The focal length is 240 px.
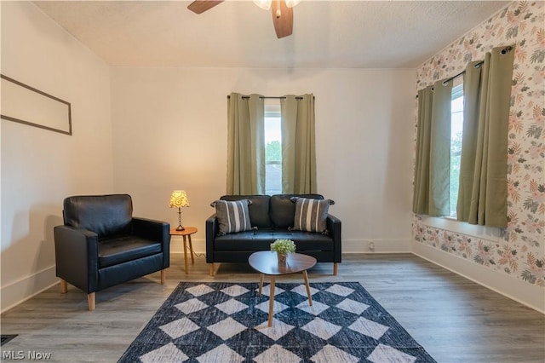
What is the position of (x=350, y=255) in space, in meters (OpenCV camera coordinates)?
(1.14, 1.08, 3.57)

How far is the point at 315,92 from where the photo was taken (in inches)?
145

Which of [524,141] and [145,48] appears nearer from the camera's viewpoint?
[524,141]

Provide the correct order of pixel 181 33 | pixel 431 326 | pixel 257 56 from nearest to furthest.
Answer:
pixel 431 326 → pixel 181 33 → pixel 257 56

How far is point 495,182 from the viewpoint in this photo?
238cm

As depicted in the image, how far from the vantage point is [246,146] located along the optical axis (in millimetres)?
3578

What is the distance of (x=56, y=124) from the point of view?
2.68 metres

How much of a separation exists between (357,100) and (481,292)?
2769mm

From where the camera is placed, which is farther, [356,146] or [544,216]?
[356,146]

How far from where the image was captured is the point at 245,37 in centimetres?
283

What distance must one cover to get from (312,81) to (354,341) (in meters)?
3.27

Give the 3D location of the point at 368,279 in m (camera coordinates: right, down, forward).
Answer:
(1.07, 1.10, 2.72)

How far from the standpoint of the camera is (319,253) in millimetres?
2781

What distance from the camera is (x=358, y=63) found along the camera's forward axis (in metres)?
3.52

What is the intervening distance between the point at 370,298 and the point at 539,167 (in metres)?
1.87

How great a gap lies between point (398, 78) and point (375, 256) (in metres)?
2.68

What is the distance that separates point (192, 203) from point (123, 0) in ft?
8.08

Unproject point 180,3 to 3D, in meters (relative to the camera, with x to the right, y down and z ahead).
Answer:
(-0.84, -1.64, 2.24)

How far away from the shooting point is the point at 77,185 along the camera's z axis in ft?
9.73

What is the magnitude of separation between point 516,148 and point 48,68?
475 cm

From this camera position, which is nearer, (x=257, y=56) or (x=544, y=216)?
(x=544, y=216)

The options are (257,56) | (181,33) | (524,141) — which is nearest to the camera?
(524,141)

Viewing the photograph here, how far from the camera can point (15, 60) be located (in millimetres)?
2230
